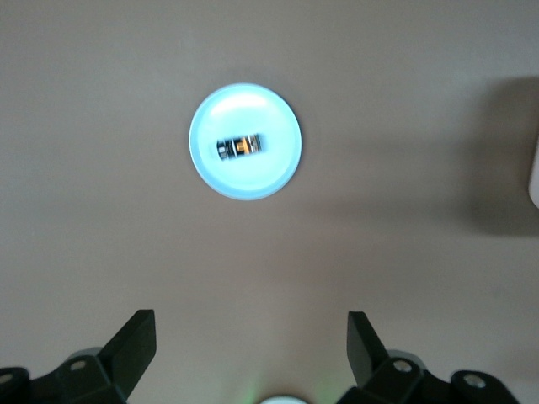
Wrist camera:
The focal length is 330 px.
### Find the plate. Give the pixel, then the depth in centimetres.
(246, 179), 56.6cm

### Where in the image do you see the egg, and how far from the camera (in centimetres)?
Not in the image.

